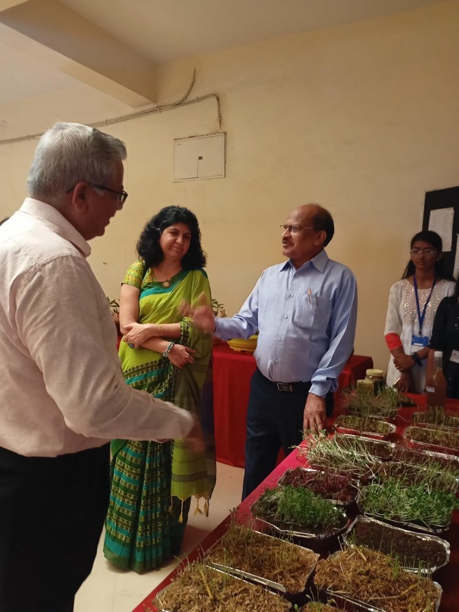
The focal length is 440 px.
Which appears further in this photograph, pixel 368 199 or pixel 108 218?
pixel 368 199

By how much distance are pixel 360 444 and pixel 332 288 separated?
766 mm

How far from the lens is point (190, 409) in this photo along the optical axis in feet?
7.24

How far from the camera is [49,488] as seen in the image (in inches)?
44.8

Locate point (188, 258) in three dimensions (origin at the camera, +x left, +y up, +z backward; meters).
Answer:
(0.22, 0.26, -2.38)

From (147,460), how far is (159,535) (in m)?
0.40

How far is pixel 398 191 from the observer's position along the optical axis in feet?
11.7

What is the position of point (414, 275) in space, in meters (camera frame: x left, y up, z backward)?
(-1.35, 0.23, -3.20)

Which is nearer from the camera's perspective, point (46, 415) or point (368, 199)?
point (46, 415)

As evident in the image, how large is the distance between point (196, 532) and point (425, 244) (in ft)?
7.89

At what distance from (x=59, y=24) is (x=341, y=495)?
13.4 feet

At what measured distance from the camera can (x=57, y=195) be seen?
1070 millimetres

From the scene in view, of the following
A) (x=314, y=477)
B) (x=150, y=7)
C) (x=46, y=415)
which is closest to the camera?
(x=46, y=415)

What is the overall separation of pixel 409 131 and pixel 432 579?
338 centimetres

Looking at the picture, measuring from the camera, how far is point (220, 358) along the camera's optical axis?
3.23 m

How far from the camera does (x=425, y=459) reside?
4.95 ft

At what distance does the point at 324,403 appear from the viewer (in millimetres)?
1887

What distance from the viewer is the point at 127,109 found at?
493cm

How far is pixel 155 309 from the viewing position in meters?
2.25

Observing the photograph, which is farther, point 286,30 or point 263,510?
point 286,30

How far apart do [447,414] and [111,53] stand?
411cm

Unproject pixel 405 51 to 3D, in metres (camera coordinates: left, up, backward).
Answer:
(-1.39, 2.01, -3.47)

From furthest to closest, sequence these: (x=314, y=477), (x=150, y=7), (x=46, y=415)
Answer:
(x=150, y=7)
(x=314, y=477)
(x=46, y=415)
